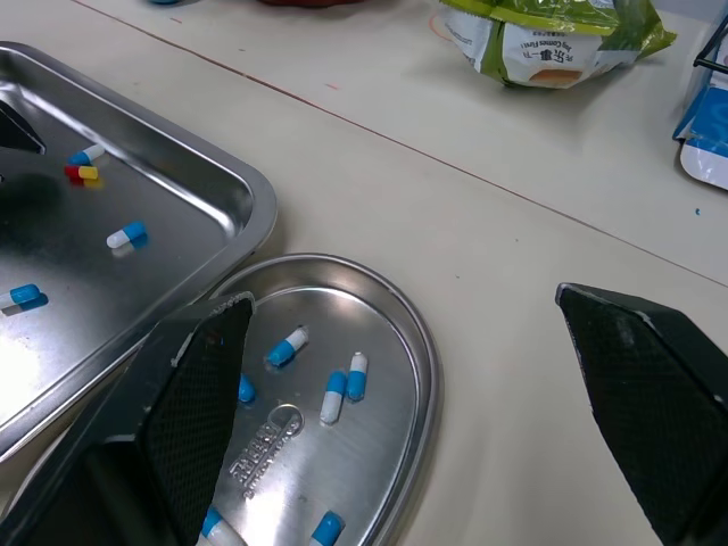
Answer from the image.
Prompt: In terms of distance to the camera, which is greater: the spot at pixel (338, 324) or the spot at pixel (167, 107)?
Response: the spot at pixel (167, 107)

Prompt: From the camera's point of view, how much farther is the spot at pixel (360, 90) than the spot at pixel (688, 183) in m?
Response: about 0.052 m

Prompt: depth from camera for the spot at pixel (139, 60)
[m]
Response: about 0.358 m

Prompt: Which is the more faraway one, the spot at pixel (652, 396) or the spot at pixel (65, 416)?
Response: the spot at pixel (65, 416)

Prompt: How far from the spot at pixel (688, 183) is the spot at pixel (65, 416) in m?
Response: about 0.370 m

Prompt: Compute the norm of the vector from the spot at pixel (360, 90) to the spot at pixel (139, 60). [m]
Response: about 0.183 m

